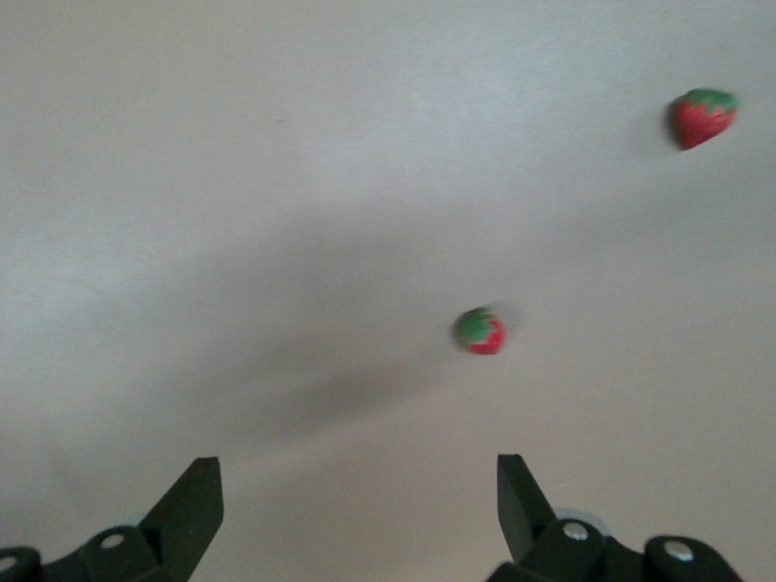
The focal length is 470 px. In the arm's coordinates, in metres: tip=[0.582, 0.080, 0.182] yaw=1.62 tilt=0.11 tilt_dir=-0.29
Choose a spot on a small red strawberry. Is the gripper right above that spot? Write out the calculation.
Small red strawberry: pixel (705, 112)
Where the gripper would land: (383, 317)
Error right in the picture: about 0.207 m
Error up in the picture: about 0.138 m
Picture right, in the arm's axes = (cos(yaw), sin(yaw)) = (cos(1.62), sin(1.62)) = (-0.049, 0.999)
Picture up, in the arm's axes = (-sin(yaw), cos(yaw)) = (-0.999, -0.049)
Move = error right * picture right + error up * picture up = 0.207 * (-0.049, 0.999) + 0.138 * (-0.999, -0.049) = (-0.148, 0.200) m
New position = tip + move = (0.582, 0.080) + (-0.148, 0.200) = (0.434, 0.280) m
Length of the move = sqrt((-0.148)^2 + 0.200^2) = 0.249 m
Lined up (within 0.02 m)? 0.249 >= 0.02, so no
